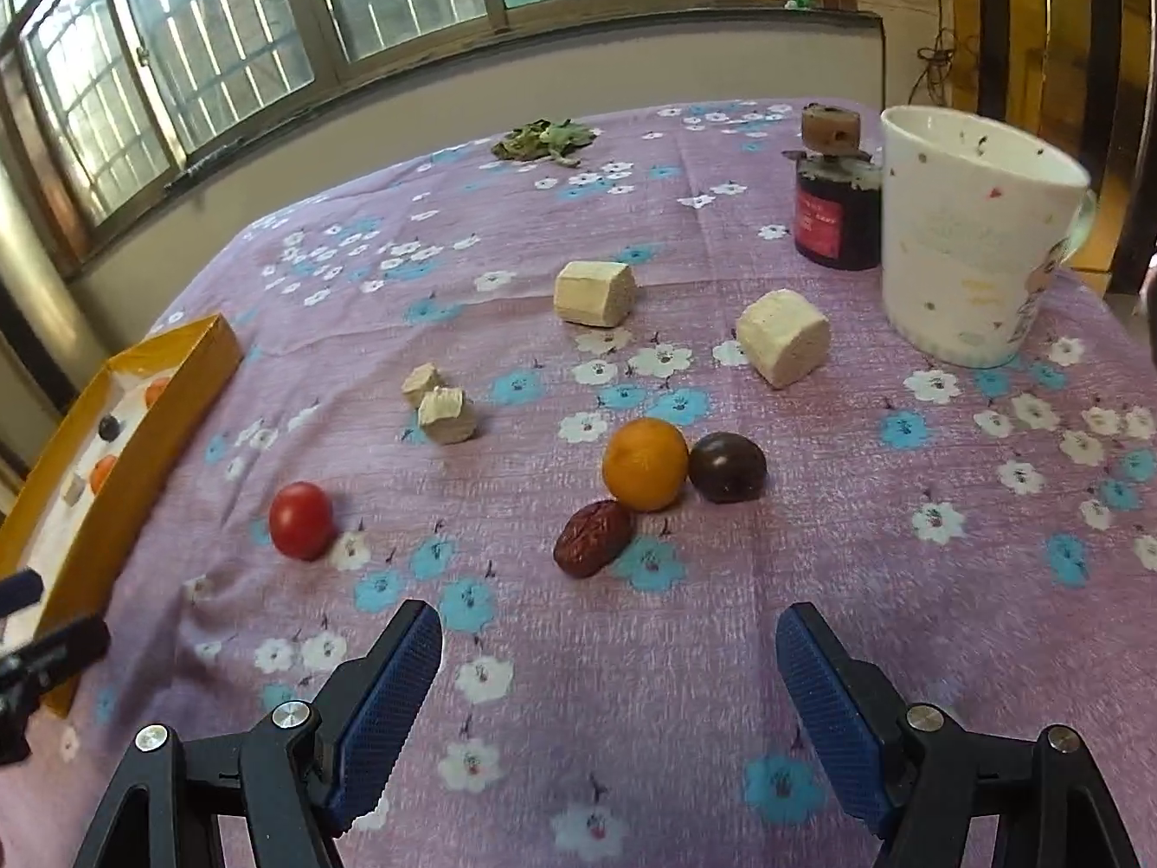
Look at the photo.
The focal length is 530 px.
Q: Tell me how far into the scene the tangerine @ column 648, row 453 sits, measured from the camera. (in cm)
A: The tangerine @ column 648, row 453 sits about 17.4 cm away.
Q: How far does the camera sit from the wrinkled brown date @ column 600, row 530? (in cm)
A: 17.6 cm from the camera.
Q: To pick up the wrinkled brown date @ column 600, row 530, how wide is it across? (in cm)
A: 2.0 cm, roughly.
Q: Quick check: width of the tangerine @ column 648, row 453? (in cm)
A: The tangerine @ column 648, row 453: about 2.8 cm.
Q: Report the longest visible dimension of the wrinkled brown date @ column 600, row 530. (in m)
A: My estimate is 0.030 m.
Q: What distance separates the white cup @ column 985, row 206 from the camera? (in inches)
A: It's roughly 5.6 in from the lens.
